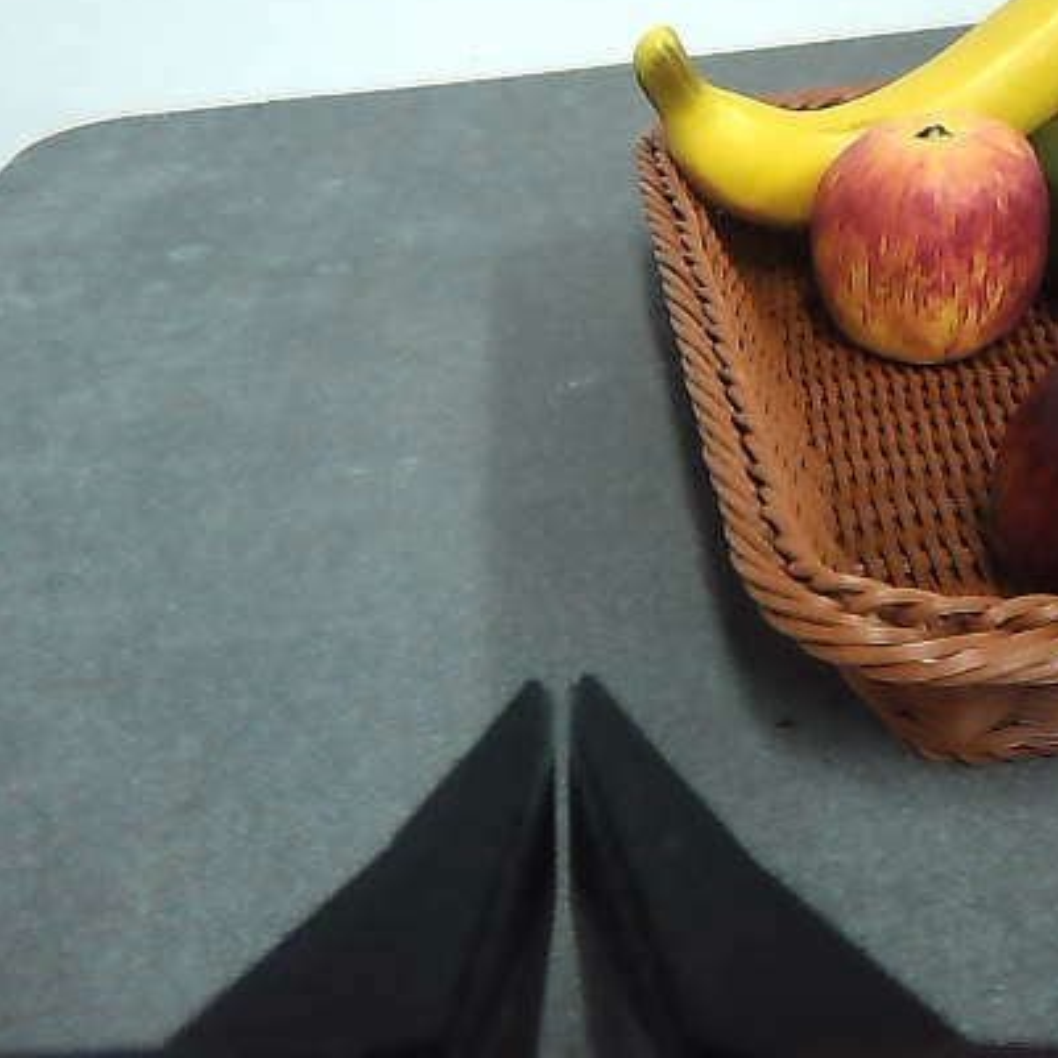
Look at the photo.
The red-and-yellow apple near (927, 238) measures 2.6 inches across.
